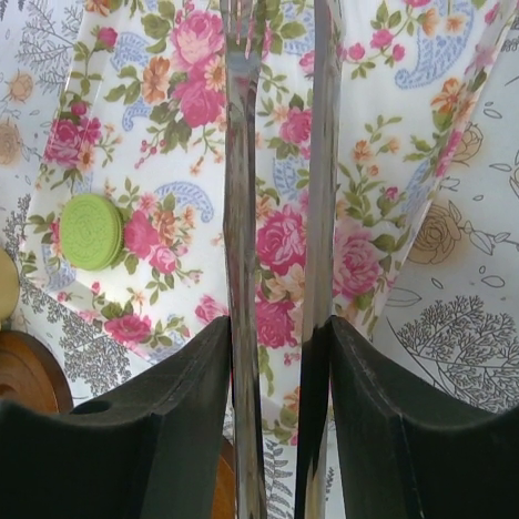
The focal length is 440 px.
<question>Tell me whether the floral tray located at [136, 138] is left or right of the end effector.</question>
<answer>Left</answer>
